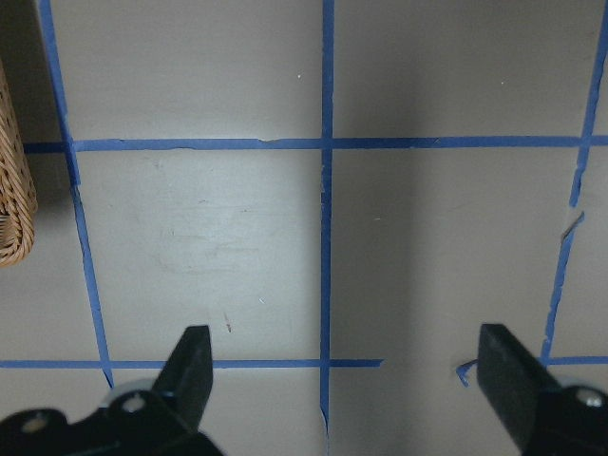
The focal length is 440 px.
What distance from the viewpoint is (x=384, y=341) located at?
48.0cm

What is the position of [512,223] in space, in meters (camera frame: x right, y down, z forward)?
(0.197, -0.003, 0.437)

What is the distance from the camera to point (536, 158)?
0.416 meters

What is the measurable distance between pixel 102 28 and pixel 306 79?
0.180 m

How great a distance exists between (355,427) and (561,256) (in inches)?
11.63

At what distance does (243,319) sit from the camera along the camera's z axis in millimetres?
471

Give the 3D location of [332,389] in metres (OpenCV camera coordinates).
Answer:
(0.024, 0.183, 0.499)

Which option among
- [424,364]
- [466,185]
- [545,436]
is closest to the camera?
[545,436]

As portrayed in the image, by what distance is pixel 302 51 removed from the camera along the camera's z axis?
386 millimetres

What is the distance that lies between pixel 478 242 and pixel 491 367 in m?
0.331

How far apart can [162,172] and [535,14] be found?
0.358m

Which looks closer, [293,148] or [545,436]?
[545,436]

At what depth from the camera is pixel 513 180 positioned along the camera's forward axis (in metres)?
0.423

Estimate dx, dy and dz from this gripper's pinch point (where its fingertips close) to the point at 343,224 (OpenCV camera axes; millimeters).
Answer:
(20, -40, 278)

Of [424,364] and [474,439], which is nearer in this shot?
[424,364]

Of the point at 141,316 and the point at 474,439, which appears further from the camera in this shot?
the point at 474,439

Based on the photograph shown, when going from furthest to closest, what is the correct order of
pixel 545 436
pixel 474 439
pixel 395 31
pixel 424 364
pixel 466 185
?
pixel 474 439 → pixel 424 364 → pixel 466 185 → pixel 395 31 → pixel 545 436

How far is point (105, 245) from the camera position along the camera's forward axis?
443 mm

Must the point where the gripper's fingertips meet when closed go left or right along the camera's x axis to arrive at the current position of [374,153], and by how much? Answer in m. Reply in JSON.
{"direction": "right", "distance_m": 0.047}

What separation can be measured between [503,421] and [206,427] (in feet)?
1.521

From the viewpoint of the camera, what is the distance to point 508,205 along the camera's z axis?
431 millimetres

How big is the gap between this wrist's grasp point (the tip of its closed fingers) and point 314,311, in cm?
31.3

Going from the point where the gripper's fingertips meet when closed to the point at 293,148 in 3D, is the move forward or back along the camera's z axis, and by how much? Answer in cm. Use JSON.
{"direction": "forward", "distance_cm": 25.4}

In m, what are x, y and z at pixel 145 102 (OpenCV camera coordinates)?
(-0.149, -0.112, 0.399)

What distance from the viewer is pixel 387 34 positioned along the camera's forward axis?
0.382 metres

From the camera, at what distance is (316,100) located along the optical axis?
39.9cm

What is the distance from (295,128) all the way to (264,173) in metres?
0.051
